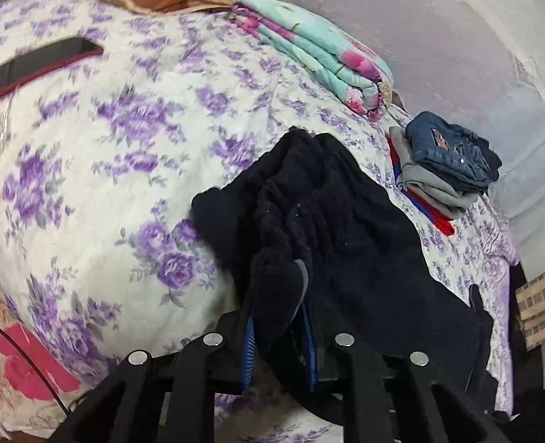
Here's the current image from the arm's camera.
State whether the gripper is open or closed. It looks partly open.
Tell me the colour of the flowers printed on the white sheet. The flowers printed on the sheet are purple.
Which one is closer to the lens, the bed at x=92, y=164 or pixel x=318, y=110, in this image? The bed at x=92, y=164
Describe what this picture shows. A gripper reaches toward a dark garment lying on a bed with a floral sheet, with folded clothes, a rolled patterned cloth and a phone also on the bed.
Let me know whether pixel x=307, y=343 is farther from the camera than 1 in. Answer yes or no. Yes
